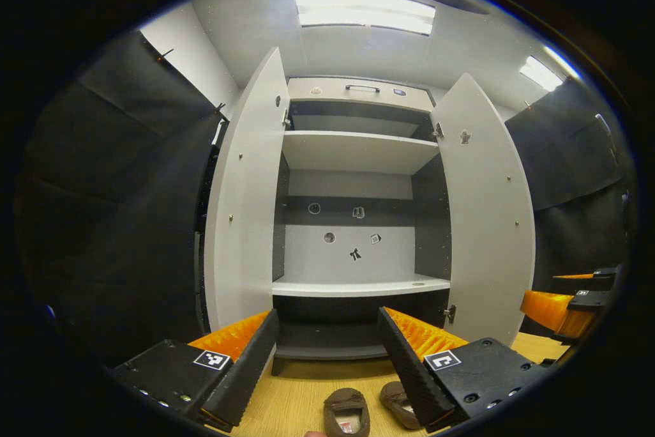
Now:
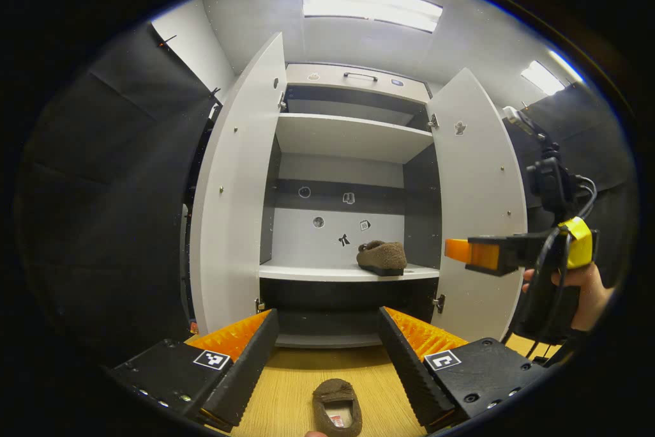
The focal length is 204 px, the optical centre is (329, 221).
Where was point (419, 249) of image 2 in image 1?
[429, 261]
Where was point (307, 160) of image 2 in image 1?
[315, 175]
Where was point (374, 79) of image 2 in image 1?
[376, 90]
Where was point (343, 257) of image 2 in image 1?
[354, 271]
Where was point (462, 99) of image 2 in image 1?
[464, 107]
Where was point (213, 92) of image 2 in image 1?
[218, 107]
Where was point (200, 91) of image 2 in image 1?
[205, 107]
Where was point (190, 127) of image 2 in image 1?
[198, 143]
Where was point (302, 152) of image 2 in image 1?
[310, 168]
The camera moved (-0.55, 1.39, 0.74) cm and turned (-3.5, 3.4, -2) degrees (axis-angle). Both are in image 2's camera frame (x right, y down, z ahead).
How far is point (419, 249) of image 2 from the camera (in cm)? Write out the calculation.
Match in image 1: (429, 261)
Lens distortion: too large to triangulate
Depth ≈ 60.5 cm
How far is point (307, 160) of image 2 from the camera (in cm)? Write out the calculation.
Match in image 1: (315, 175)
Lens distortion: too large to triangulate
Depth ≈ 72.0 cm
